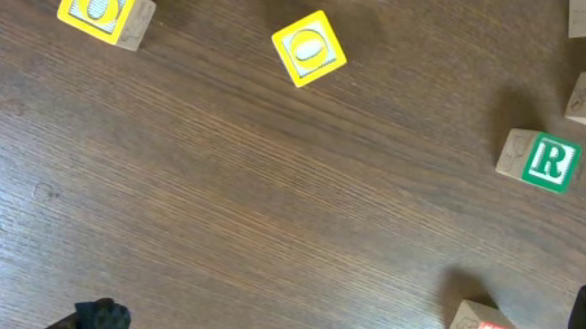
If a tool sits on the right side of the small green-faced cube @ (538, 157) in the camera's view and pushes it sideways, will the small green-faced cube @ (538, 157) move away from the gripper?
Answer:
No
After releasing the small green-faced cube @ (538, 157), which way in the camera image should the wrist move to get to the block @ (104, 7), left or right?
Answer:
Left
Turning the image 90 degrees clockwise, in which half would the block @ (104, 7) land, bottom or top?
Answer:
Top
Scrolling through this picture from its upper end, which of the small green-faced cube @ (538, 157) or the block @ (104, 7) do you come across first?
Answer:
The block
